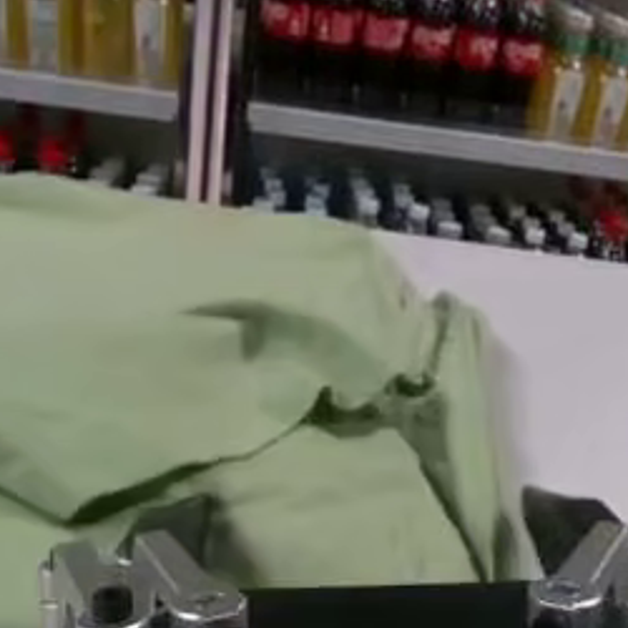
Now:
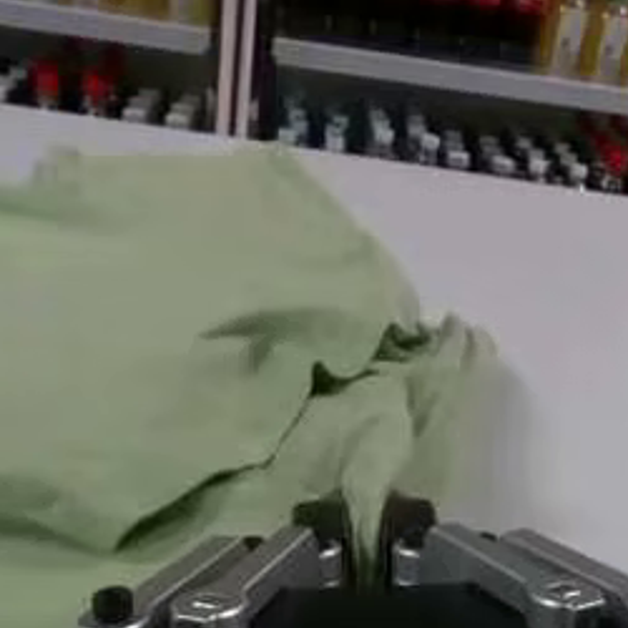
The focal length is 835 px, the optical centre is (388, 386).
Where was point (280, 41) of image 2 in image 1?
[255, 106]
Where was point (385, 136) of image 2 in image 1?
[370, 206]
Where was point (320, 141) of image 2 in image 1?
[300, 210]
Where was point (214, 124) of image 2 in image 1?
[184, 194]
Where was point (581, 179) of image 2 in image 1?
[580, 249]
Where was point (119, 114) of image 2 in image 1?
[81, 180]
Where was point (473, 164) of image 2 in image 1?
[465, 234]
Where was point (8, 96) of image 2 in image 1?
out of view
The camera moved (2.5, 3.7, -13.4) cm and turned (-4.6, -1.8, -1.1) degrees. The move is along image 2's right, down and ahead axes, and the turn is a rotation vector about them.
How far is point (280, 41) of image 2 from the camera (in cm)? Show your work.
Match in image 1: (255, 106)
Lens distortion: small
Corrected for the turn = (255, 106) rotated by (4.6, 1.8, 1.1) degrees = (284, 28)
Parallax in y = 28 - 41 = -13 px
Pixels from centre = 28 - 386 = -358 px
Depth = (focal length * move down - pixels from centre * move ahead) / parallax = (835 * 3.7 - (-358) * (-13.4)) / (-13) = (3089.5 - 4797.2) / (-13) = -1707.7 / (-13) = 131.4 cm
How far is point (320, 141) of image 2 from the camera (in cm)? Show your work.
Match in image 1: (300, 210)
Lens distortion: small
Corrected for the turn = (300, 210) rotated by (4.6, 1.8, 1.1) degrees = (329, 138)
Parallax in x = 329 - 320 = 9 px, too small to triangulate
Depth: about 147.0 cm
